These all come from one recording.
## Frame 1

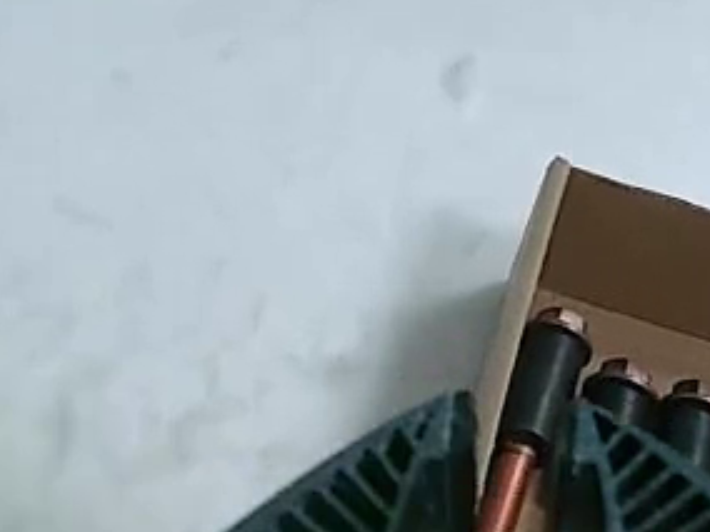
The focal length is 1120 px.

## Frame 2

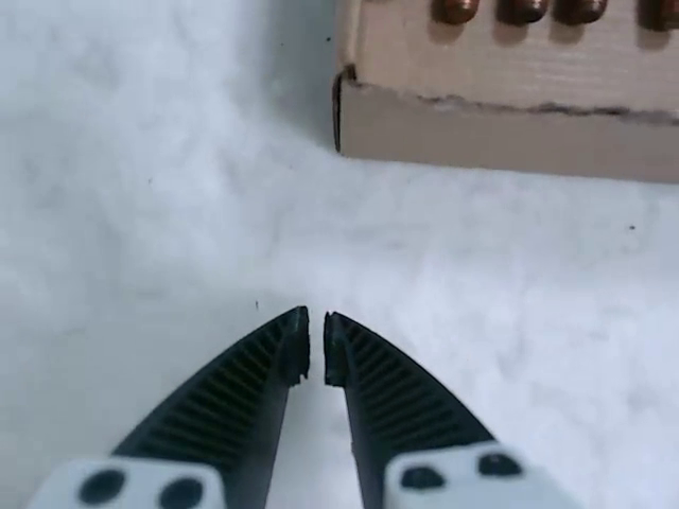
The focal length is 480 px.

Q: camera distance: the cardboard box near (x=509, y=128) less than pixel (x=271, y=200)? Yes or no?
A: Yes.
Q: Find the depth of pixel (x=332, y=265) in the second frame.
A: 13.9cm.
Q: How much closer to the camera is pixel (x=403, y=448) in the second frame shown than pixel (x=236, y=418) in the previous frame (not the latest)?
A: 20.6cm.
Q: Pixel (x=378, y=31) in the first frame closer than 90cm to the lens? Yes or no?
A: Yes.
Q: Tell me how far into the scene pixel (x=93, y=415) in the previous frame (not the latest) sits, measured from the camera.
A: 28.6cm.
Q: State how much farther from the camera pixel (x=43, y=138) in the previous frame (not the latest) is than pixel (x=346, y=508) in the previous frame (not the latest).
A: 23.4cm.
